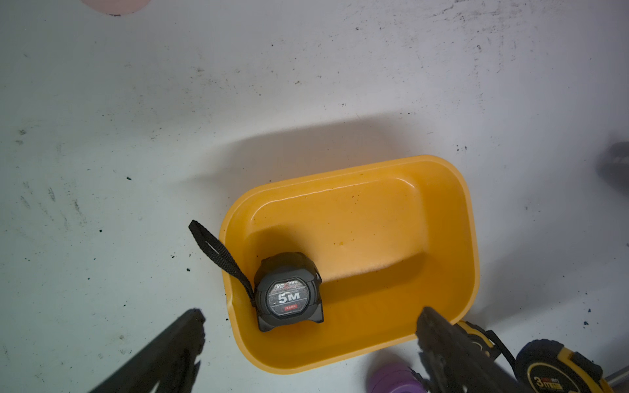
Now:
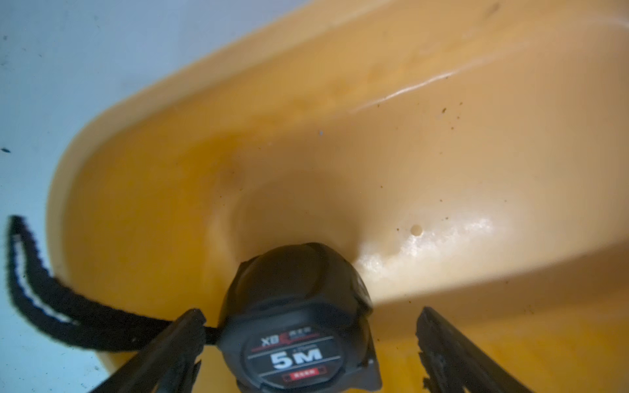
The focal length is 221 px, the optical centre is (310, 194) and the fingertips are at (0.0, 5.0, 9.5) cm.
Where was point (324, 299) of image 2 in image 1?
[305, 264]
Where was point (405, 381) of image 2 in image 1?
[333, 318]
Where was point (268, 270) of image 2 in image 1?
[279, 257]
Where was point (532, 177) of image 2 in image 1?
[382, 226]
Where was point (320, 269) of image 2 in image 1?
[302, 256]
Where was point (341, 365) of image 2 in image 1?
[307, 302]
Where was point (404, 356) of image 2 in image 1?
[333, 310]
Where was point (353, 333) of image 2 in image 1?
[315, 281]
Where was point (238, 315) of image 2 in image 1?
[267, 272]
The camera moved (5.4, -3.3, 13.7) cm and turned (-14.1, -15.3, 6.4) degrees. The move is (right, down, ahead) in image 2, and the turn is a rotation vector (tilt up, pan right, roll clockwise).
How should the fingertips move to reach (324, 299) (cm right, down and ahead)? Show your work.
Same point in image 1: (305, 264)
Lens distortion: small
Without the rotation = (305, 264) rotated by (14.1, 15.3, -6.4) degrees = (369, 205)
Shift in y = 205 - 299 = -94 px
Pixels from centre = 205 - 194 = 11 px
Depth = (focal length * move down - pixels from centre * move ahead) / shift = (221 * (-3.3) - 11 * 13.7) / (-94) = (-729.3 - 150.7) / (-94) = -880 / (-94) = 9.4 cm
Right of the camera ≈ 0.6 cm
Down from the camera ≈ 4.2 cm
From the fingertips = (right, down, depth) - fingertips = (0.6, 4.2, 9.4) - (0.0, 5.0, 9.5) = (0.6, -0.8, -0.1) cm
Would closing now pinch that exact spot? yes
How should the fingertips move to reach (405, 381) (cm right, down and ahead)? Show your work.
Same point in image 1: (333, 318)
Lens distortion: small
Without the rotation = (333, 318) rotated by (14.1, 15.3, -6.4) degrees = (401, 253)
Shift in y = 253 - 381 = -128 px
Pixels from centre = 253 - 194 = 59 px
Depth = (focal length * move down - pixels from centre * move ahead) / shift = (221 * (-3.3) - 59 * 13.7) / (-128) = (-729.3 - 808.3) / (-128) = -1537.6 / (-128) = 12.0 cm
Right of the camera ≈ 5.1 cm
Down from the camera ≈ 9.5 cm
From the fingertips = (right, down, depth) - fingertips = (5.1, 9.5, 12.0) - (0.0, 5.0, 9.5) = (5.1, 4.5, 2.5) cm
Would closing now pinch that exact spot? no
